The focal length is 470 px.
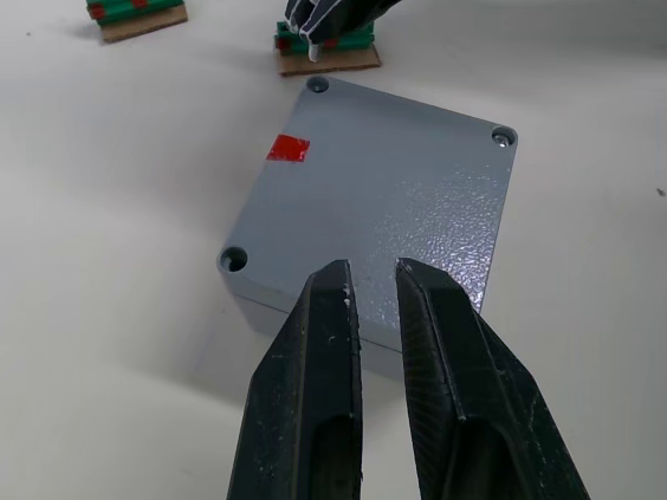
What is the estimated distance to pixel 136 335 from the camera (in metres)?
0.18

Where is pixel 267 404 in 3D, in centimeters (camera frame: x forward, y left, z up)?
(6.2, 0.9, -2.1)

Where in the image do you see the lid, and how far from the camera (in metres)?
[394, 196], 0.138 metres

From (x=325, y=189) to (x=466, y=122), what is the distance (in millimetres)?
53

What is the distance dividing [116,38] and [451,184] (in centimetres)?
20.2

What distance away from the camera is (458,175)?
0.14 meters

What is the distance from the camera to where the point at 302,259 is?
129mm

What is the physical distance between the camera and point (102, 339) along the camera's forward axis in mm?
175

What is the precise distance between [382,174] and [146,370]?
112 millimetres

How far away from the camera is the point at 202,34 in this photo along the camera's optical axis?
0.25m

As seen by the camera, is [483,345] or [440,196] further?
[440,196]

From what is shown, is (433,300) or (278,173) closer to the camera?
(433,300)

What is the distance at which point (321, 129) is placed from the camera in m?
0.15

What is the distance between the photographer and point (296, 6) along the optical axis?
12.9 cm

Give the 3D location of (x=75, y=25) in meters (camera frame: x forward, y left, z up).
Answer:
(0.247, 0.143, 0.124)

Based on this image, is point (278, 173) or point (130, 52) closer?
point (278, 173)

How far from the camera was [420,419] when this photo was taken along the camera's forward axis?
73 millimetres
